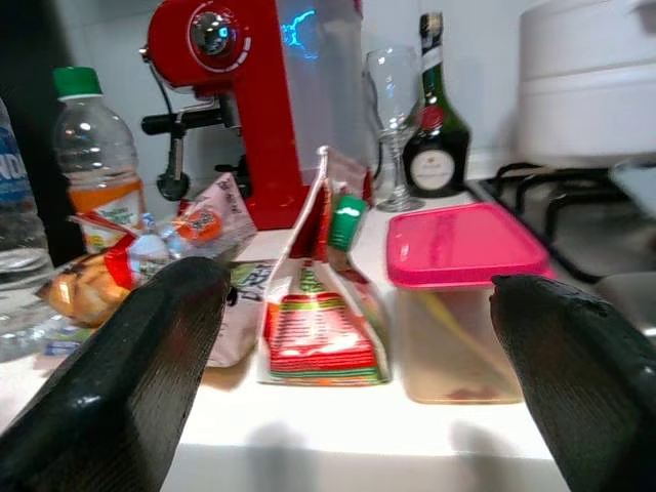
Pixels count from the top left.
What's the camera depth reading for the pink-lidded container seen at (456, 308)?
around 6.4 in
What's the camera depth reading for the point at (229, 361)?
around 8.2 in
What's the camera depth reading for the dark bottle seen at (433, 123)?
around 21.7 in
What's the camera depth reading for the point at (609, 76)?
around 15.3 in
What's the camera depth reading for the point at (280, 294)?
around 8.0 in
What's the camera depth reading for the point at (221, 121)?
around 21.7 in
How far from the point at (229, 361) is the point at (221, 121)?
around 16.4 in
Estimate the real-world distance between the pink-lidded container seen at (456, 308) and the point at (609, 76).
around 14.1 in
